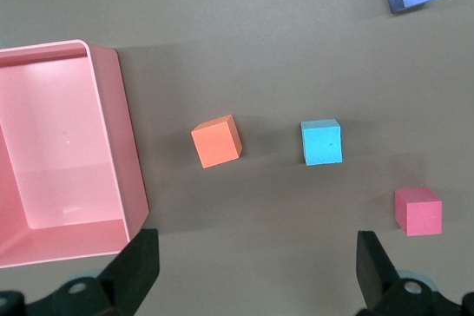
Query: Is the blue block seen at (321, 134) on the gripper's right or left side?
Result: right
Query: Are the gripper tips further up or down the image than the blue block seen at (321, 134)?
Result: down
